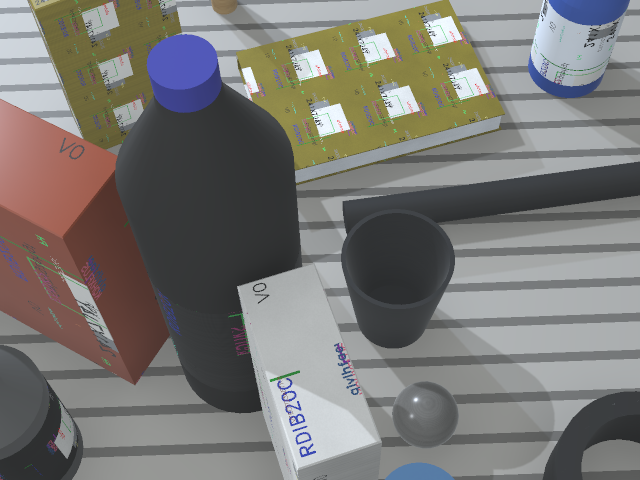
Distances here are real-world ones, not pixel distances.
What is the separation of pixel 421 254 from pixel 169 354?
0.614ft

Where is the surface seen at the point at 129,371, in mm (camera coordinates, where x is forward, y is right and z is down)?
(664, -126, 87)

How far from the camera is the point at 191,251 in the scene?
1.572 ft

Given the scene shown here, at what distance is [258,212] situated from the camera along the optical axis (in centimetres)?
47.3

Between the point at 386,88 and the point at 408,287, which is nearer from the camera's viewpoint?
the point at 408,287

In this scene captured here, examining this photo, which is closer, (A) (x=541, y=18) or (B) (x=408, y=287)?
(B) (x=408, y=287)

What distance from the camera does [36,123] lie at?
1.784 ft

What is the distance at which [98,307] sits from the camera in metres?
0.580

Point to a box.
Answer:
[308,380]

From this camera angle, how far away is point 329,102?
77.4 centimetres

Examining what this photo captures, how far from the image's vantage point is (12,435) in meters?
0.559

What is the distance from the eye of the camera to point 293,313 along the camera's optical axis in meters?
0.499

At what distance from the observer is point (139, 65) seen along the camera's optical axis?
0.722 meters

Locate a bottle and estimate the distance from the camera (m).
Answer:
[208, 212], 0.463 m

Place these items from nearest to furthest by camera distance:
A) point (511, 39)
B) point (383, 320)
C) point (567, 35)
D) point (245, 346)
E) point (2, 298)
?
point (245, 346)
point (383, 320)
point (2, 298)
point (567, 35)
point (511, 39)

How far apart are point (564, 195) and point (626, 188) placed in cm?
4.6

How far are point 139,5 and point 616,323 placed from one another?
39.3 cm

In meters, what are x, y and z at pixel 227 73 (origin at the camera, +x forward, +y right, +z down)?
(0.817, -0.075, -0.135)

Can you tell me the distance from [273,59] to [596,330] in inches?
12.72
